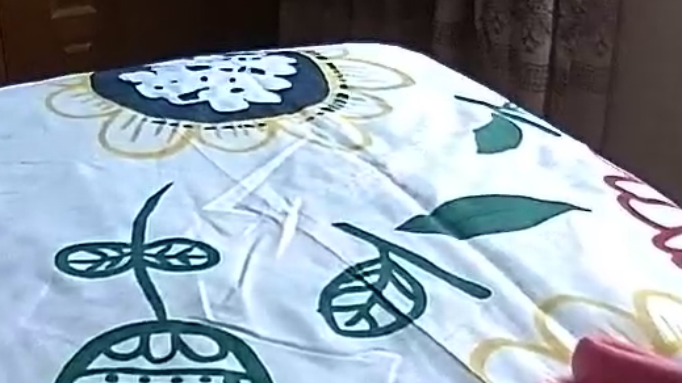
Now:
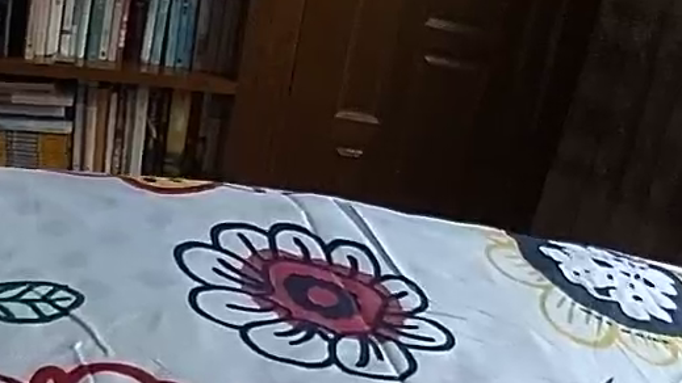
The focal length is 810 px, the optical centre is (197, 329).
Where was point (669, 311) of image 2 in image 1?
[279, 91]
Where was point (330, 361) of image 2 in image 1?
out of view
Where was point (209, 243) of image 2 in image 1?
out of view
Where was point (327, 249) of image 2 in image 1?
out of view
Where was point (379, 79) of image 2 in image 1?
out of view
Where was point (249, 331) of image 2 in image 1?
out of view
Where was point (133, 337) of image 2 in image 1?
out of view
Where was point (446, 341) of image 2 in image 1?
out of view
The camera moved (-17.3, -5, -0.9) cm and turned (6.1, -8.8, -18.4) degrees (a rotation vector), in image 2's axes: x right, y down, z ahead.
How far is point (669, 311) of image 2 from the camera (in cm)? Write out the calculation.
Match in image 1: (279, 91)
Lens distortion: too large to triangulate
Depth by eye ≈ 51.1 cm
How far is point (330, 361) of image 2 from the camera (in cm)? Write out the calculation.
Match in image 1: out of view, so can't triangulate
Depth by eye ≈ 38.8 cm
